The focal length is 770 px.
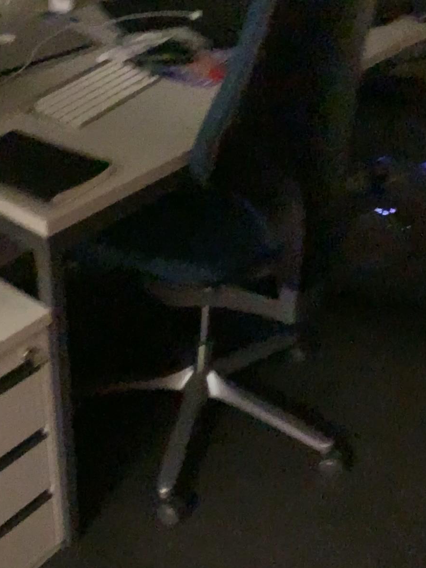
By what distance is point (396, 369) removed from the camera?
2042 millimetres

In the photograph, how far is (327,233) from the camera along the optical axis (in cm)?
151

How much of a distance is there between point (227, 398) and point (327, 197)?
0.65 m

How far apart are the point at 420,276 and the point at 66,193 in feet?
4.59

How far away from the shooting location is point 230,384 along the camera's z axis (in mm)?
1883

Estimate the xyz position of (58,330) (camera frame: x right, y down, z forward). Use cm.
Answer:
(-25, 7, 123)

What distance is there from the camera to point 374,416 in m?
1.89

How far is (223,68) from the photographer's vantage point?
58.3 inches

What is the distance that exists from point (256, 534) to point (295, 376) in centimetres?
50

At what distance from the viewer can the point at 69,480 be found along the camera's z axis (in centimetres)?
143

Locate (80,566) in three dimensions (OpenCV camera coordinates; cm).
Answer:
(-26, 56, 148)

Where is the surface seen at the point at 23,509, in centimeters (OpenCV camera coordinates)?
(-34, 41, 134)

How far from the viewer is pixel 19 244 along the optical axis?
118 centimetres

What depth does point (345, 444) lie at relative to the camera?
1797mm

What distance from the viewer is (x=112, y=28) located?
173cm
